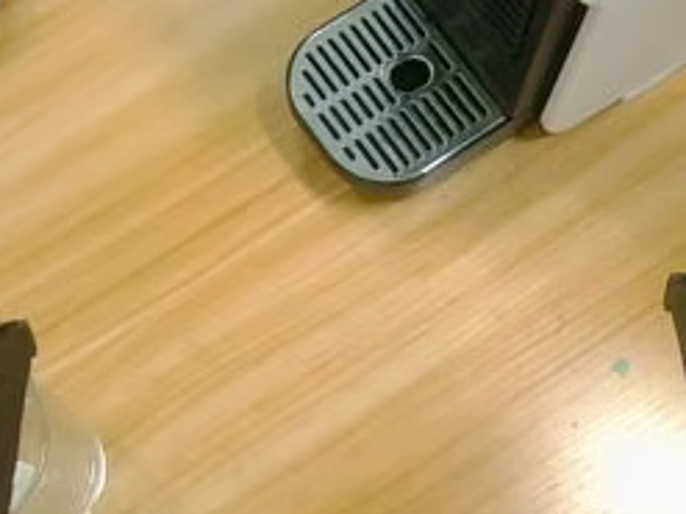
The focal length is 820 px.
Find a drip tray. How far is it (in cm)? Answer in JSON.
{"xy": [395, 106], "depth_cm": 35.7}
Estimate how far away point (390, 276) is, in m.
0.366
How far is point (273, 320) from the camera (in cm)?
35.9
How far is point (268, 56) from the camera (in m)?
0.388
